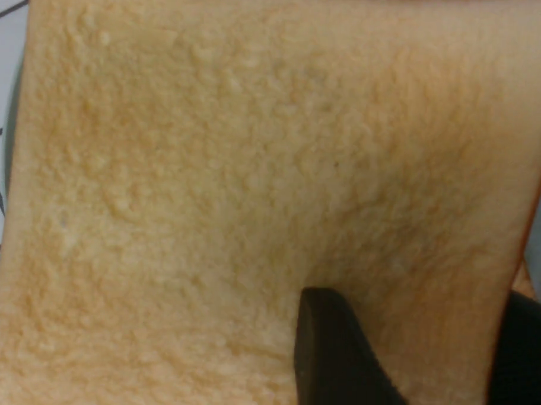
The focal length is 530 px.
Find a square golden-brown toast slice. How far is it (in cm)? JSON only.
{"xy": [230, 185], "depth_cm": 10.7}
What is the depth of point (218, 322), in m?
0.110
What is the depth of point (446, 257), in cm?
10.3
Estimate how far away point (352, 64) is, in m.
0.101
